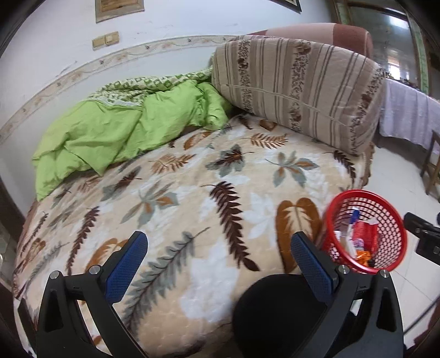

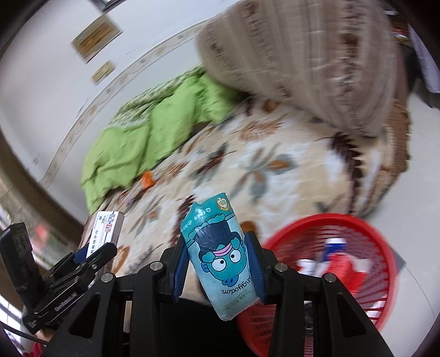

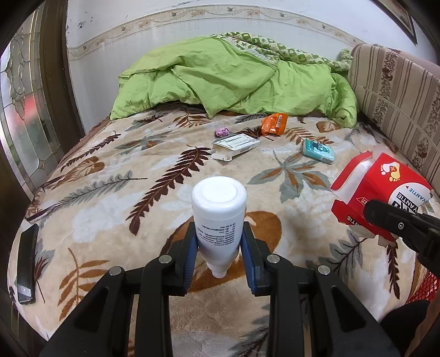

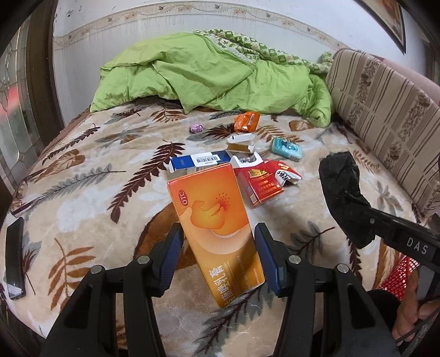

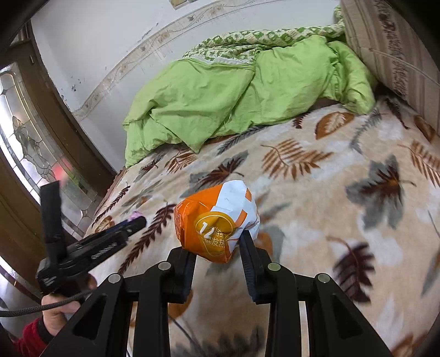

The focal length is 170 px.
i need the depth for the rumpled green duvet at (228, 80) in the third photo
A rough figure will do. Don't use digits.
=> Forty-nine centimetres.
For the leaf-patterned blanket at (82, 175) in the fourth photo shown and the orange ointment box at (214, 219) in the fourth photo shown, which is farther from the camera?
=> The leaf-patterned blanket.
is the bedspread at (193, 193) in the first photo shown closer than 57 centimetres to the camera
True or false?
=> True.
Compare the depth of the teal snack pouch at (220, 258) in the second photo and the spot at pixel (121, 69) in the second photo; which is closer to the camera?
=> The teal snack pouch at (220, 258) in the second photo.
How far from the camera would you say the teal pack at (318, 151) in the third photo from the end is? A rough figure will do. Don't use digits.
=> Thirty-two centimetres.
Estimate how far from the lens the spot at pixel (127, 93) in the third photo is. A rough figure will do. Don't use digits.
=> Fifty-six centimetres.
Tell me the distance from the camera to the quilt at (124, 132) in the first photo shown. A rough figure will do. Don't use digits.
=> Sixty-one centimetres.
